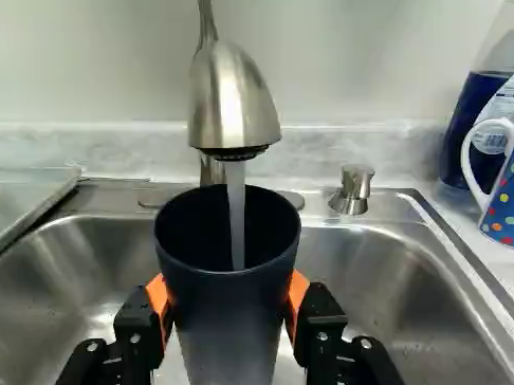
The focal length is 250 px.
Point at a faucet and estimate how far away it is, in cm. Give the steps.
Location: (349, 199)
Edge pixels: (346, 214), (356, 164)
Size in the image = √((356 − 346)² + (214 − 164)²) = 51 px
Physical size ≈ 7.1 cm
Depth = focal length × physical size / size in the image = 250 × 7.1 / 51 = 34.8 cm
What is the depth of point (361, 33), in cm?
34.3
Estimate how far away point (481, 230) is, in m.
0.325
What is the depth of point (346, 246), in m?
0.361
